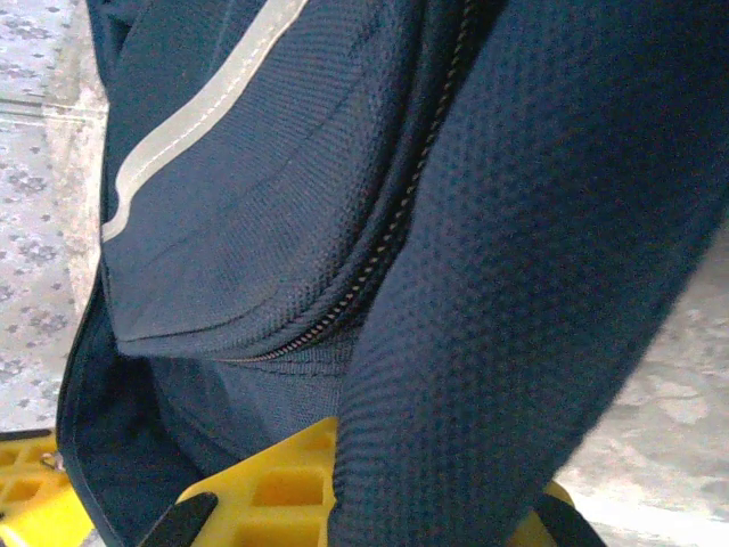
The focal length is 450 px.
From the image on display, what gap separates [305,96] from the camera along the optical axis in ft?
0.29

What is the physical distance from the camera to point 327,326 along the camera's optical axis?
9.0 centimetres

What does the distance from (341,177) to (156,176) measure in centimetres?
11.1

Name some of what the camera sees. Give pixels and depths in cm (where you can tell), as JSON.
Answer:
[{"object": "padded mesh strap", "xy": [535, 285]}, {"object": "zipper", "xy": [376, 256], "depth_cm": 7.9}]

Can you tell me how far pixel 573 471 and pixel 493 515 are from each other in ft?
0.43

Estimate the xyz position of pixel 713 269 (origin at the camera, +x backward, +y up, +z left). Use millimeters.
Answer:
(-127, 1, -100)

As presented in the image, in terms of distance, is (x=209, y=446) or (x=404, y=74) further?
(x=209, y=446)

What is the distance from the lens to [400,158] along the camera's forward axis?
7.2cm

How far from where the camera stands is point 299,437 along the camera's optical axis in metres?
0.08

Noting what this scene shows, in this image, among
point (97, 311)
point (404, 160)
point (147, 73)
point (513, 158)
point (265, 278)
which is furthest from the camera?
point (97, 311)

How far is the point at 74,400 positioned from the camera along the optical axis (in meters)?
0.20

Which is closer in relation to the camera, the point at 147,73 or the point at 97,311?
the point at 147,73

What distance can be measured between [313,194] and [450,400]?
0.05 m

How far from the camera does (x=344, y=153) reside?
78 mm

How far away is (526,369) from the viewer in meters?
0.05

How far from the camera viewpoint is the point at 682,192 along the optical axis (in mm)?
48

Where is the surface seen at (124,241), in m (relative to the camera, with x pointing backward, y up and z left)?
(-0.191, 0.014, 0.104)

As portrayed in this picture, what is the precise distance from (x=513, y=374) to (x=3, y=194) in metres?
0.88
